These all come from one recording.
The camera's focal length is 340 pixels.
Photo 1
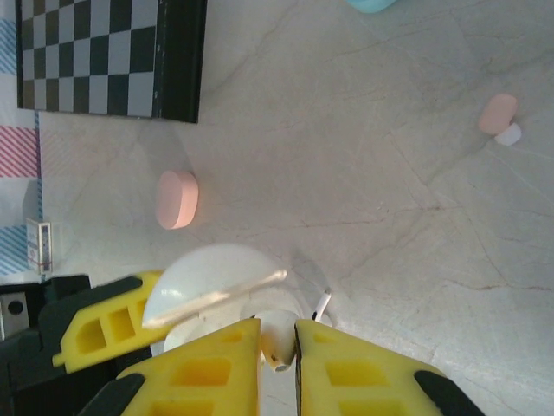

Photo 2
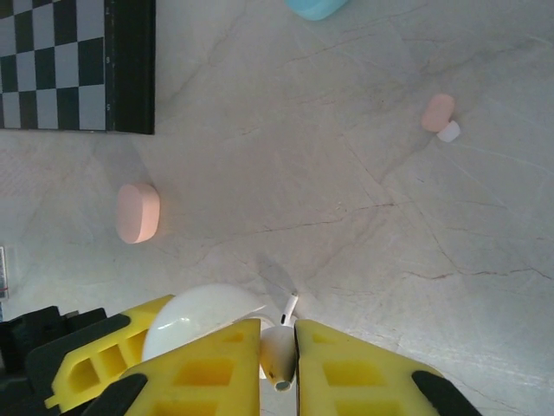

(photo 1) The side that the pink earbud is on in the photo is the right.
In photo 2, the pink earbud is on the right.
